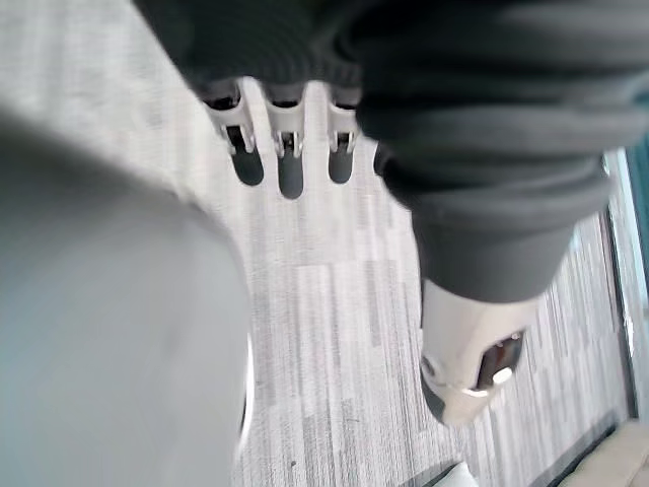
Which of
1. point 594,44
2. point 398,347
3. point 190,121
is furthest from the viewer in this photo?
point 398,347

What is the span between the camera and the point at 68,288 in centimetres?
11.6

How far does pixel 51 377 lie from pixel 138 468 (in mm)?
58

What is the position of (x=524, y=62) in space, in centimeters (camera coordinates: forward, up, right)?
(3.5, 2.2, 2.2)

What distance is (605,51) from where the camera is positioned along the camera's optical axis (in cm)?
3.3

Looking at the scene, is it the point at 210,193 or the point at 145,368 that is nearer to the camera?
the point at 145,368

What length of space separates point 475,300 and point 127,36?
2.265ft

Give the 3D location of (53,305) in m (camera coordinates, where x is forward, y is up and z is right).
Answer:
(0.112, -0.020, -0.102)

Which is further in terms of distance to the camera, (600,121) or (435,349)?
(435,349)

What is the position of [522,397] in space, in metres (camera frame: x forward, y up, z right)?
(1.008, -0.480, 0.625)

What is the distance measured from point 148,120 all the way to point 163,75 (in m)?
0.09

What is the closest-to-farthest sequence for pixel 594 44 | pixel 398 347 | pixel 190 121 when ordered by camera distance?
pixel 594 44, pixel 190 121, pixel 398 347

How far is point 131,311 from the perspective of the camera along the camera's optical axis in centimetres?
13.5

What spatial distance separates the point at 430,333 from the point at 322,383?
63.7 centimetres

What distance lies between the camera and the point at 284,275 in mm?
624

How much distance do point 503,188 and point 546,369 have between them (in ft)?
4.46

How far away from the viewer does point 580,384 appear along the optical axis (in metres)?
1.23

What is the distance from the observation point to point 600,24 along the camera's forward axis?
0.105 ft

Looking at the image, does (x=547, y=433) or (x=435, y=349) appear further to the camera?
(x=547, y=433)

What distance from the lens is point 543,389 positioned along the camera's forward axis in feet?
3.53

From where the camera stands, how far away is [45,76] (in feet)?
1.46

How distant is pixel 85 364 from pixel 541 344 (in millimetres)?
1329

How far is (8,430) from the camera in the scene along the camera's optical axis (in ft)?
0.33
